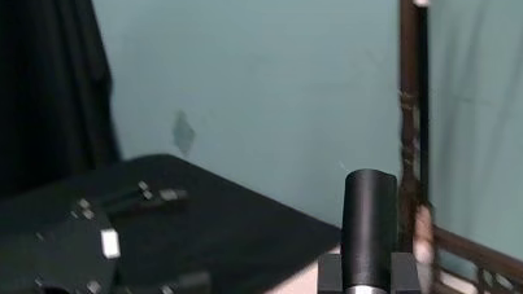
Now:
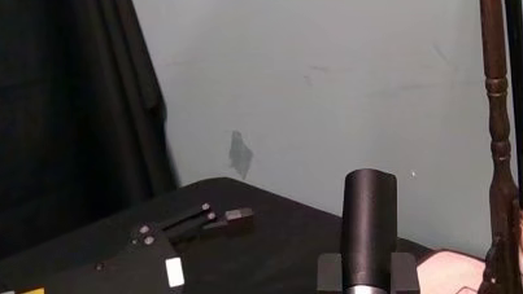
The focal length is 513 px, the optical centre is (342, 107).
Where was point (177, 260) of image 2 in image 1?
[113, 233]
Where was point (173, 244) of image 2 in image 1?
[110, 218]
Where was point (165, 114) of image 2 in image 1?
[111, 87]
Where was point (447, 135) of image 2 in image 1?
[373, 132]
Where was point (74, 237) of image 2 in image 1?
[11, 203]
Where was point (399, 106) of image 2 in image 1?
[333, 103]
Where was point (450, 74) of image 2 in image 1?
[380, 78]
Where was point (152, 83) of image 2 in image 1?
[100, 55]
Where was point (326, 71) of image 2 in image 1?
[269, 63]
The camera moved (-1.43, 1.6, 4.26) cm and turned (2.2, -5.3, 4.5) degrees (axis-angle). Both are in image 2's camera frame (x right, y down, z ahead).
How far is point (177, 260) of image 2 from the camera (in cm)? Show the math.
Match in image 1: (113, 233)
Lens distortion: small
With the camera's turn undone = (113, 233) rotated by (-2.2, 5.3, -4.5) degrees = (177, 265)
Shift in y = 265 - 260 = 5 px, too small to triangulate
Estimated depth ≈ 29.6 cm
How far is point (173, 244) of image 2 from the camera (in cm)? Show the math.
Match in image 1: (110, 218)
Lens distortion: small
With the camera's turn undone = (110, 218) rotated by (-2.2, 5.3, -4.5) degrees = (173, 250)
Shift in y = 250 - 244 = 6 px, too small to triangulate
Estimated depth ≈ 31.6 cm
